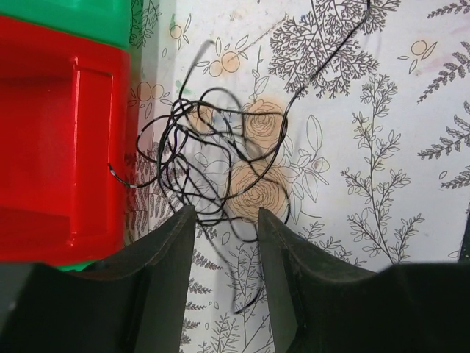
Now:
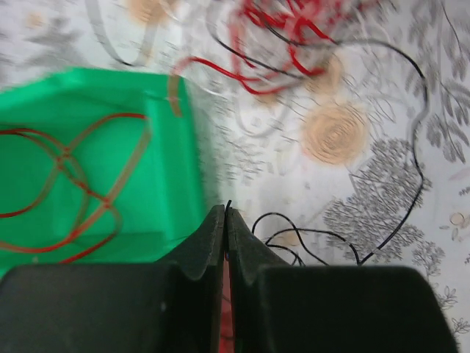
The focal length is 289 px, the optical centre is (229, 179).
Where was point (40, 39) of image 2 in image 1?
out of view
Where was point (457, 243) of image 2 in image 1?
[414, 78]
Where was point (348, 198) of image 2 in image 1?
[302, 17]
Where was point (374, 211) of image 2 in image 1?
[329, 34]
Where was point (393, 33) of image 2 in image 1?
out of view
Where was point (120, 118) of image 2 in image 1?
out of view
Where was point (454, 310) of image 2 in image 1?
[395, 160]
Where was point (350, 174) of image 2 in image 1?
out of view
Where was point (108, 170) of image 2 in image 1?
out of view
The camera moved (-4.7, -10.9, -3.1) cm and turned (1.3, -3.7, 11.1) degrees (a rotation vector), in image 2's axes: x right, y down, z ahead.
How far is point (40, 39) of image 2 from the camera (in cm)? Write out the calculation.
In image 1: out of view, so can't triangulate
Estimated depth ≈ 25.5 cm
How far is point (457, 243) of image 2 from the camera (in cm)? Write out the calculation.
In image 1: (414, 78)
Lens distortion: small
Corrected for the turn = (414, 78) rotated by (-1.3, 3.7, -11.1) degrees = (416, 45)
Parallax in y = 45 − 243 = -198 px
Pixels from centre = 45 − 179 = -134 px
Depth = (focal length × move down − pixels from centre × move ahead) / parallax = (289 × (-10.9) − (-134) × (-3.1)) / (-198) = (-3150.1 − 415.4) / (-198) = -3565.5 / (-198) = 18.0 cm
